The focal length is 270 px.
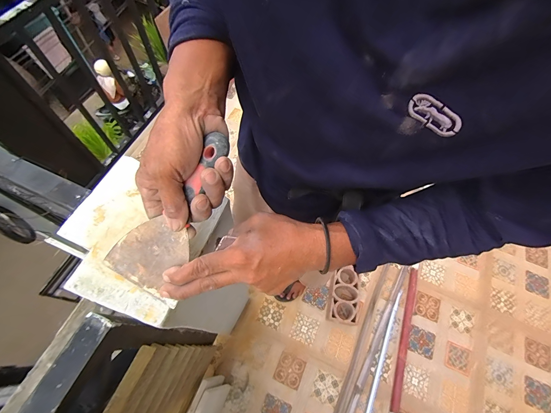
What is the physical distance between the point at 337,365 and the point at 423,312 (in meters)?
0.465

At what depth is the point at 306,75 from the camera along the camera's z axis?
8.96 inches

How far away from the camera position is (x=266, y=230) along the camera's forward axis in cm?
30.5

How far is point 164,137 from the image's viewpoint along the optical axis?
245 millimetres

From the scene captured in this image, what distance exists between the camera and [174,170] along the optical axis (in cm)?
25.0

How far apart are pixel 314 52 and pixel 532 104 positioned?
0.141m

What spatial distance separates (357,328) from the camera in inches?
46.67

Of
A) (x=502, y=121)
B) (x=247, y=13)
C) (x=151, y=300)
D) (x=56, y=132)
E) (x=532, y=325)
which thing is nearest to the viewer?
(x=502, y=121)

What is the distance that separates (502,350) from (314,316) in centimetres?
82.9

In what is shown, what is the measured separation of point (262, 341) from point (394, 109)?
1.165 meters

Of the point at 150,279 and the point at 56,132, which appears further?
the point at 56,132

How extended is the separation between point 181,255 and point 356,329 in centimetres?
110.4

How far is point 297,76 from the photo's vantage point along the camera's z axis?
0.768 ft

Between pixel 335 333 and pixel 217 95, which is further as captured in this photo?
pixel 335 333

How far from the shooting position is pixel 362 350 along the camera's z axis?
1146 millimetres

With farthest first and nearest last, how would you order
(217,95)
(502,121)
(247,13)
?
(217,95)
(247,13)
(502,121)

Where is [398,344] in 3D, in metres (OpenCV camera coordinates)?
(0.526, 0.594, 1.156)

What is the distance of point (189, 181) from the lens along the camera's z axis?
0.276 metres

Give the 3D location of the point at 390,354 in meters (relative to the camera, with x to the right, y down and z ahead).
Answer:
(0.486, 0.630, 1.142)

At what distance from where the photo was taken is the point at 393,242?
29.7 cm

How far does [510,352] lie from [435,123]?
152.0cm

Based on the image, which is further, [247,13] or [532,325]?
[532,325]

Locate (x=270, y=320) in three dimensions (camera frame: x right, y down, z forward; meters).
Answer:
(-0.023, 0.506, 1.196)
